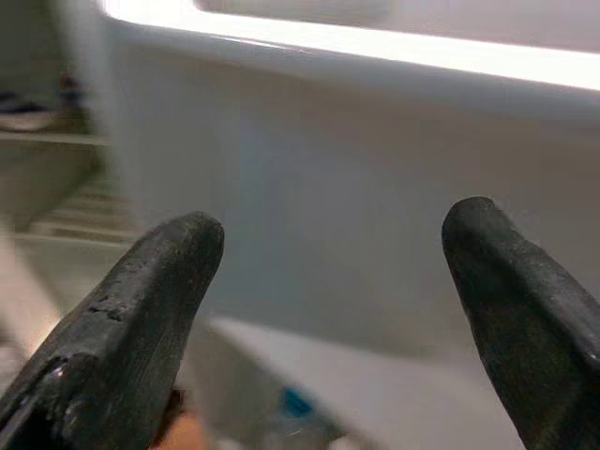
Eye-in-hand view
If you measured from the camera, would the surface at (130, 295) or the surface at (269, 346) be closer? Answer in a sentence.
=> Between the surface at (130, 295) and the surface at (269, 346), the one closer to the camera is the surface at (130, 295).
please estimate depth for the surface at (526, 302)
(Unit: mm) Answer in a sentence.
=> The distance between the lens and the surface at (526, 302) is 66 mm.
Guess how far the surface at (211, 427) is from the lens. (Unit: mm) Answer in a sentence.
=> In this image, the depth of the surface at (211, 427) is roughly 429 mm.
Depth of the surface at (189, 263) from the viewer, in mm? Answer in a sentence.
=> The camera sees the surface at (189, 263) at a depth of 82 mm.
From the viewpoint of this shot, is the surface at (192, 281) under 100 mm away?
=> yes
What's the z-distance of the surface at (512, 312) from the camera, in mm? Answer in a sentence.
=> The range from the camera to the surface at (512, 312) is 70 mm.
